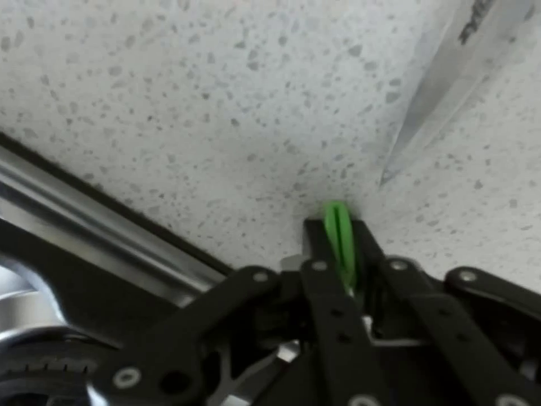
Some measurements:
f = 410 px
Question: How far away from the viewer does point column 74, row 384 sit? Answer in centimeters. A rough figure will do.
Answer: approx. 21 cm

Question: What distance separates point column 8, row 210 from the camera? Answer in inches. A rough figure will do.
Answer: approx. 5 in

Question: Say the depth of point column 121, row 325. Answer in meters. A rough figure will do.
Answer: approx. 0.14 m

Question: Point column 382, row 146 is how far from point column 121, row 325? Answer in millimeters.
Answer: approx. 110 mm

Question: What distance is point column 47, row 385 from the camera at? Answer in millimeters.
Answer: approx. 211 mm

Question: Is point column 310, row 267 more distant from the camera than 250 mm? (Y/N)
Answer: N

